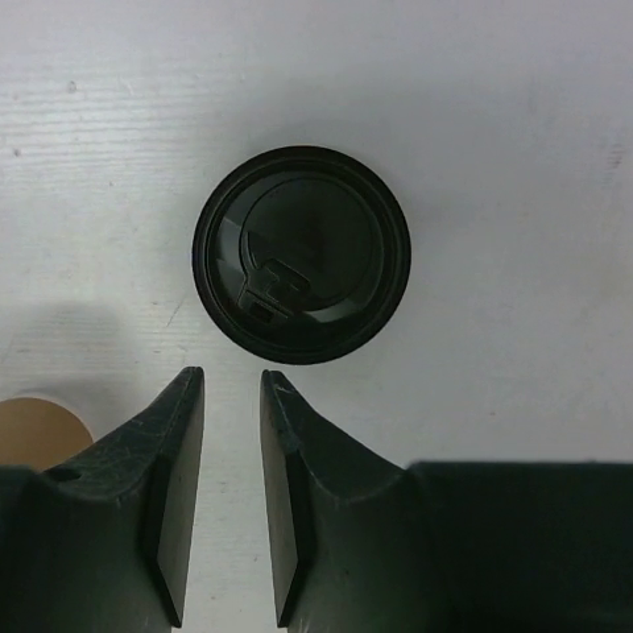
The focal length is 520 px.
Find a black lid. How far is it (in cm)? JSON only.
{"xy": [302, 240], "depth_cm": 23.1}
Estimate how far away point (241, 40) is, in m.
0.22
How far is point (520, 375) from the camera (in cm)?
27.3
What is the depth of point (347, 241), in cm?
23.1
